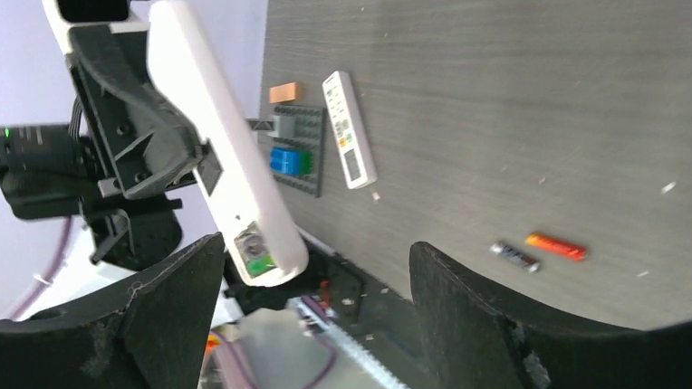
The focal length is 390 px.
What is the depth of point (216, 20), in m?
0.663
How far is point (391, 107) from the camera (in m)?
0.448
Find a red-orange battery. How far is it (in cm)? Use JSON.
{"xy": [553, 245], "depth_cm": 31.1}
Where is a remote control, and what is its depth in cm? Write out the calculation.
Position in the image: (350, 141)
Edge pixels: (332, 73), (364, 186)
Span in the image = √((364 − 332)² + (186 − 73)²) = 117 px
Actual span ≈ 15.2 cm
Depth = focal length × actual span / span in the image = 390 × 15.2 / 117 = 50.7 cm
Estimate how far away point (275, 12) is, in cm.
63.0
